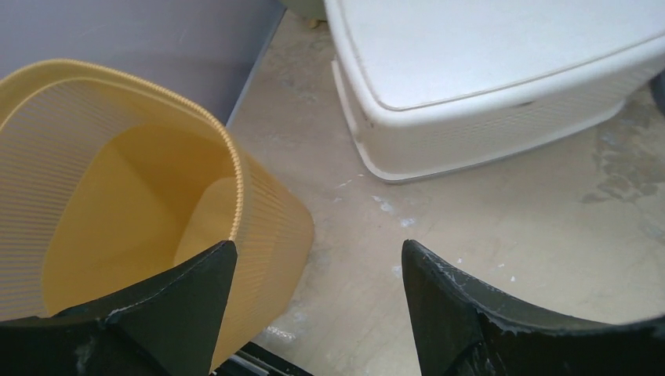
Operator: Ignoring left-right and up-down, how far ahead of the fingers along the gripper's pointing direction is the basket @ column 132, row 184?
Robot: 20 cm more.
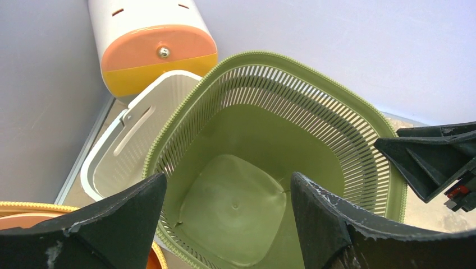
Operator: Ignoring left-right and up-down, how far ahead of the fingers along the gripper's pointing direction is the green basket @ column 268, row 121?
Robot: 21 cm more.
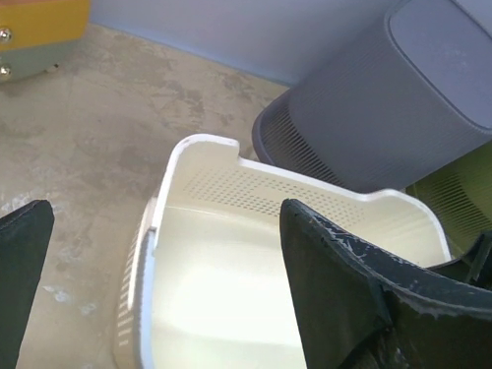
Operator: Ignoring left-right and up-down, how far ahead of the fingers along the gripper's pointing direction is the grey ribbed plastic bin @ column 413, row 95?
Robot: 29 cm more.
